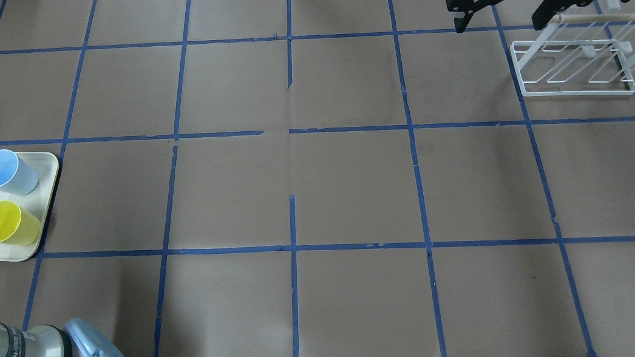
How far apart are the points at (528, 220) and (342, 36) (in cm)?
53.5
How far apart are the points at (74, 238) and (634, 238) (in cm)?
103.1
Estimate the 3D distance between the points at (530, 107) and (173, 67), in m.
0.77
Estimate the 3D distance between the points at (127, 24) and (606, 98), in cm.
107.2
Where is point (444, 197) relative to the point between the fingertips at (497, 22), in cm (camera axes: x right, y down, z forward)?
5.4, 25.1, 30.5
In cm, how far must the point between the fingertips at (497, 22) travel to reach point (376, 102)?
40.5
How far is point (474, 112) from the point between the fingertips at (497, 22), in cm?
40.6
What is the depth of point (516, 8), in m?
0.98
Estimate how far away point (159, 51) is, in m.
0.99
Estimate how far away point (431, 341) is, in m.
0.71
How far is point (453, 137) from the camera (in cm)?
85.9
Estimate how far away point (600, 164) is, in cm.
82.2
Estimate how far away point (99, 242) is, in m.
0.81
